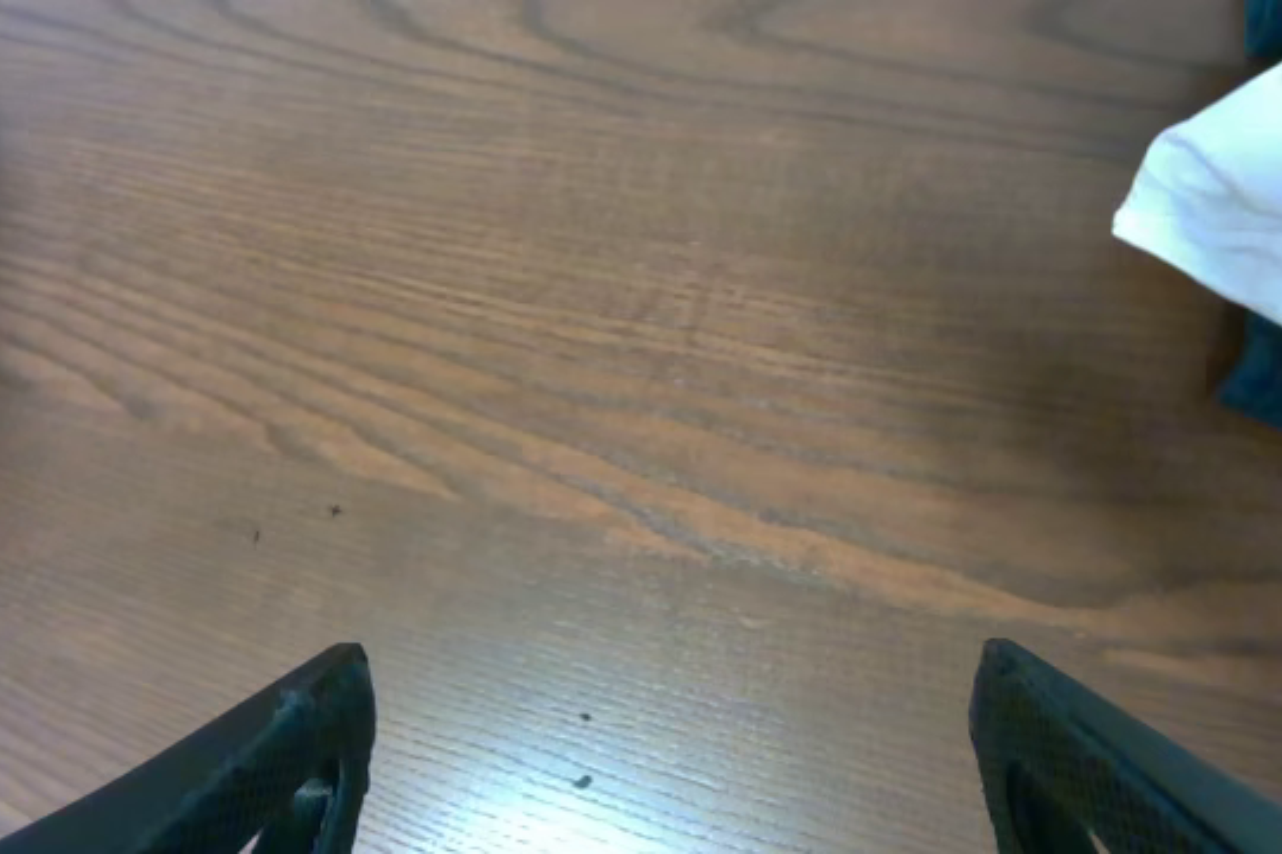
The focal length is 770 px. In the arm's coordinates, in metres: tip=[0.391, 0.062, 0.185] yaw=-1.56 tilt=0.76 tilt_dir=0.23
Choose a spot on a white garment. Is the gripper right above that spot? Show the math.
White garment: pixel (1278, 202)
Going straight down, the gripper lands at: (775, 683)
Gap right in the image ~ 0.161 m
Gap up in the image ~ 0.141 m
Image right, in the arm's axes = (cos(yaw), sin(yaw)) = (cos(-1.56), sin(-1.56)) = (0.011, -1.000)
Image up, in the arm's axes = (-sin(yaw), cos(yaw)) = (1.000, 0.011)
Move = gap right * image right + gap up * image up = 0.161 * (0.011, -1.000) + 0.141 * (1.000, 0.011) = (0.143, -0.159) m
Target = tip + move = (0.391, 0.062) + (0.143, -0.159) = (0.534, -0.097) m
Length of the move = sqrt(0.143**2 + (-0.159)**2) = 0.214 m
Lined up (within 0.02 m)? 0.214 >= 0.02, so no
